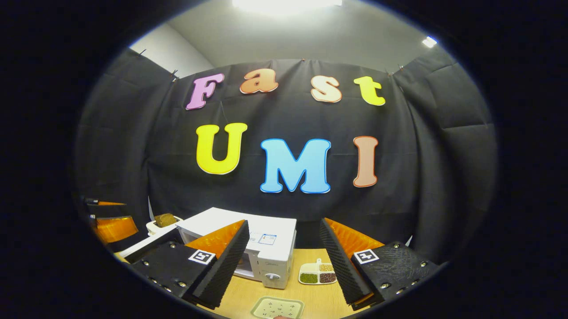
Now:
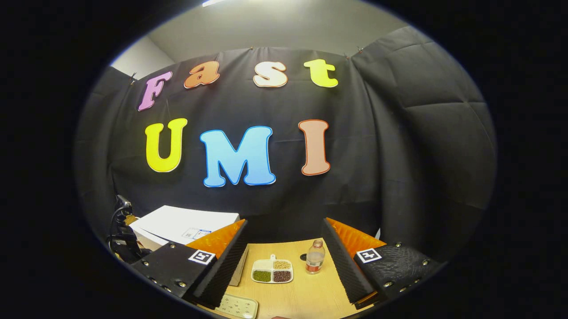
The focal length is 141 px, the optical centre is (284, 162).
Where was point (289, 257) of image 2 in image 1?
hidden
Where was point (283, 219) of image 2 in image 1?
hidden
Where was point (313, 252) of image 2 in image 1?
hidden
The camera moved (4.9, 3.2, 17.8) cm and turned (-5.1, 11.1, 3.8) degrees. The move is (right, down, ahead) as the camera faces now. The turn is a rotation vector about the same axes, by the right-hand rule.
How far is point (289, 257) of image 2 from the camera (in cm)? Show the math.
Match in image 1: hidden, so can't triangulate
Depth by eye ~ 52.1 cm
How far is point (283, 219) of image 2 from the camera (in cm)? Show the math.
Match in image 1: hidden, so can't triangulate
Depth by eye ~ 66.6 cm
